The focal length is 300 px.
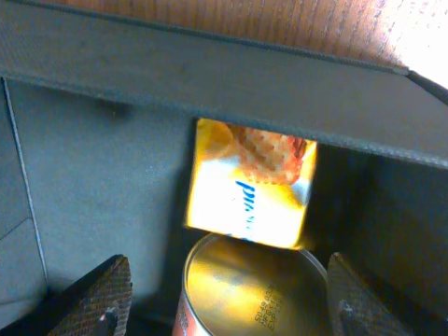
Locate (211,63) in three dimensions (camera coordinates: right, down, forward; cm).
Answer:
(-0.3, -2.8, 8.3)

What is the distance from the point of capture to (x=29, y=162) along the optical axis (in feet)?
0.55

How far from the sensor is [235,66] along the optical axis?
85 mm

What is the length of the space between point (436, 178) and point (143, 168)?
0.412ft

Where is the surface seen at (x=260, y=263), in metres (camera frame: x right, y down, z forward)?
(0.016, 0.042, 0.132)

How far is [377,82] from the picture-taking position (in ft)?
0.31

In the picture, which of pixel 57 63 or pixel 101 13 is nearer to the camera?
pixel 57 63

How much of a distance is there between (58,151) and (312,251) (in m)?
0.15

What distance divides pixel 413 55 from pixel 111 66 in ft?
0.35

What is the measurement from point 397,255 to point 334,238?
5.9 centimetres

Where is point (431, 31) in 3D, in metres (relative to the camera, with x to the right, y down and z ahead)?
(0.075, -0.049, 0.108)

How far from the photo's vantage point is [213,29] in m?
0.12

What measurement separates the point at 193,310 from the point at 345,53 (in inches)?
4.45

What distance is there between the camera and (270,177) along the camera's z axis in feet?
0.36

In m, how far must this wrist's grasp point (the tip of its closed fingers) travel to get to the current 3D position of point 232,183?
0.04

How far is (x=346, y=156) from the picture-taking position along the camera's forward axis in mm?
132

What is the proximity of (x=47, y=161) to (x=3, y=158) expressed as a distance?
0.02 meters

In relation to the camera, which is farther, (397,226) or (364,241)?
(364,241)

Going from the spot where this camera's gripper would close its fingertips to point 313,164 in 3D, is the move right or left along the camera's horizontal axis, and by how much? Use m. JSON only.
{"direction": "right", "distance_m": 0.033}

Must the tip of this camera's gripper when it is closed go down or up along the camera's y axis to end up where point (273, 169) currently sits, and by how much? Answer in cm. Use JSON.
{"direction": "up", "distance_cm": 3.4}

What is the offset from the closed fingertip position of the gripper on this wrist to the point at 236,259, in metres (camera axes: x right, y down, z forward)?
(0.005, 0.005, 0.037)

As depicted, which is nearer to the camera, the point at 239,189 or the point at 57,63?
the point at 57,63

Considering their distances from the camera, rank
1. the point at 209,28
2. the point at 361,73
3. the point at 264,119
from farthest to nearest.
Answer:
the point at 209,28
the point at 361,73
the point at 264,119

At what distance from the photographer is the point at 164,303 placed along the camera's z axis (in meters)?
0.21

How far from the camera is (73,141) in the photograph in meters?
0.16

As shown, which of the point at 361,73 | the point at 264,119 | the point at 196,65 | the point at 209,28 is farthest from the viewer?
the point at 209,28

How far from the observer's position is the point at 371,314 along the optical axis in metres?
0.06
